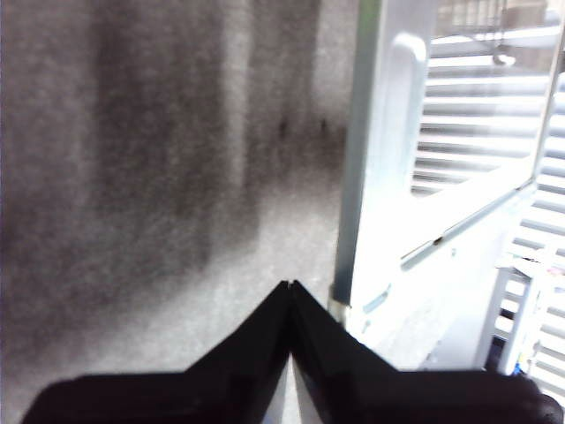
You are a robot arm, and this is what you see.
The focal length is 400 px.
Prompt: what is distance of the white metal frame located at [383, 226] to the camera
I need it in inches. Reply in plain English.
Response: Its depth is about 4.5 in.

